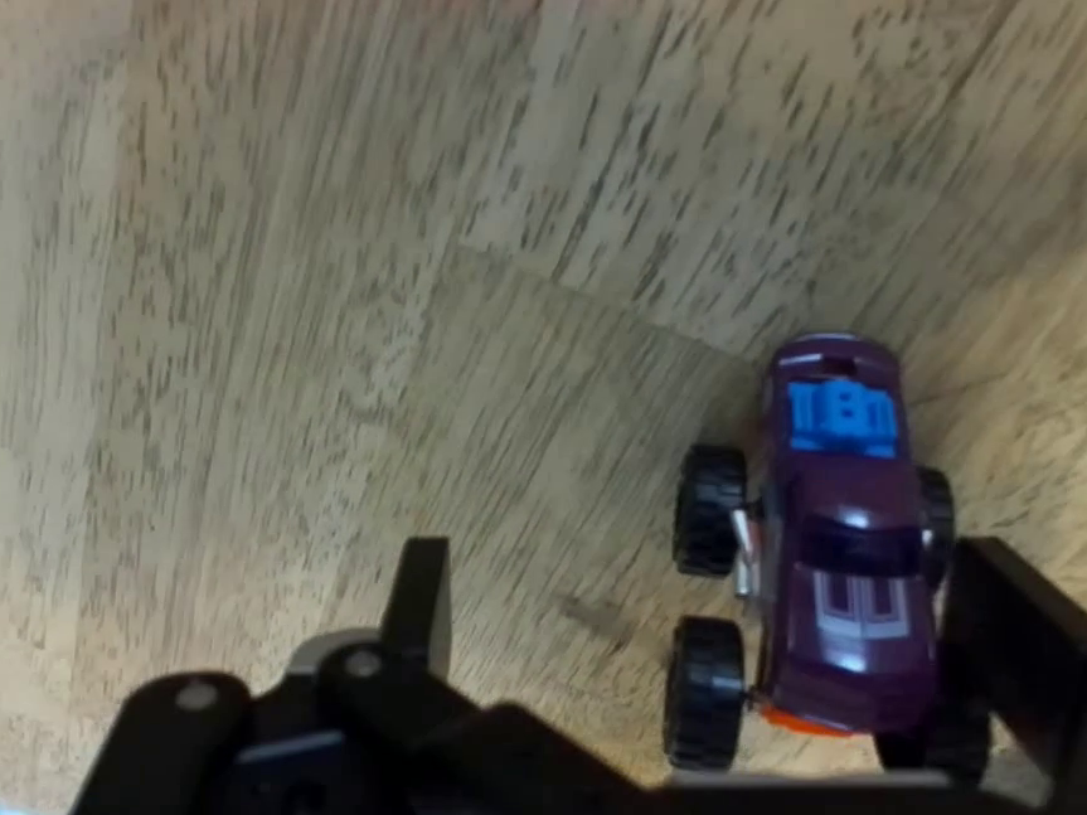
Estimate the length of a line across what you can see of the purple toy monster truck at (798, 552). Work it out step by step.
True size: about 5.1 cm
Opposite edges: (672, 547), (948, 560)
Size in the image = sqrt((948 - 672)^2 + (560 - 547)^2) = 276 px
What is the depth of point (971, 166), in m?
0.156
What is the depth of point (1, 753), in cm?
32.0
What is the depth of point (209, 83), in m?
0.161
